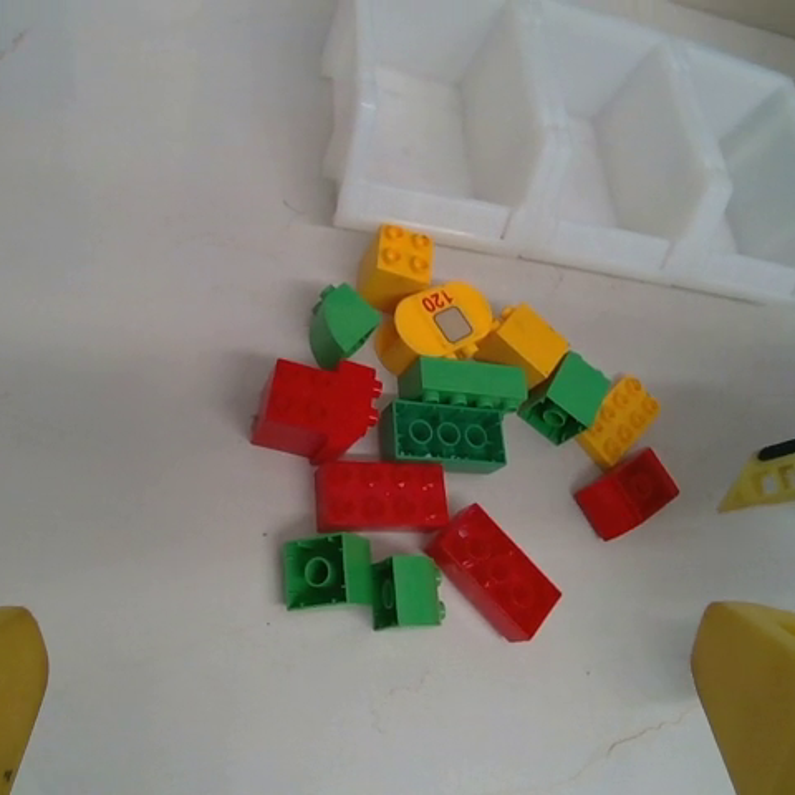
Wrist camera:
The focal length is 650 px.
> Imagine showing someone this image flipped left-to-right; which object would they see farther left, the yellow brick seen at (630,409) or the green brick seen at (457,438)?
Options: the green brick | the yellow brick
the yellow brick
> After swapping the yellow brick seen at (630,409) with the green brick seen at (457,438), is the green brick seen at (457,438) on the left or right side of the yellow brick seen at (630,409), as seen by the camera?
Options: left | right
right
